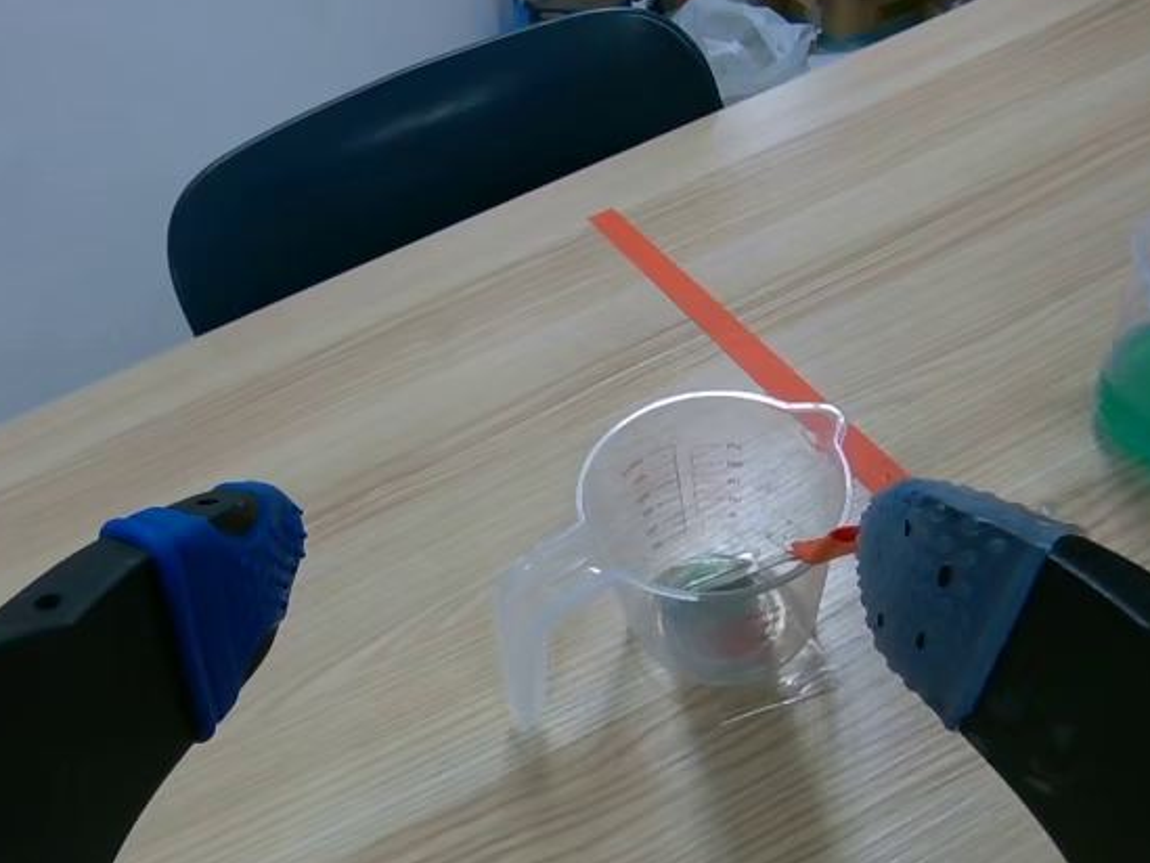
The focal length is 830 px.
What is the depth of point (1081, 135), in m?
0.509
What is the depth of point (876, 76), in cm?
60.9
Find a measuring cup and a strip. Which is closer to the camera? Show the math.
Measuring cup: pixel (698, 491), depth ≈ 34.3 cm
Strip: pixel (874, 468), depth ≈ 37.9 cm
Compare the depths: 34.3 < 37.9
Closer to the camera: measuring cup
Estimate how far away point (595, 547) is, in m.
0.287
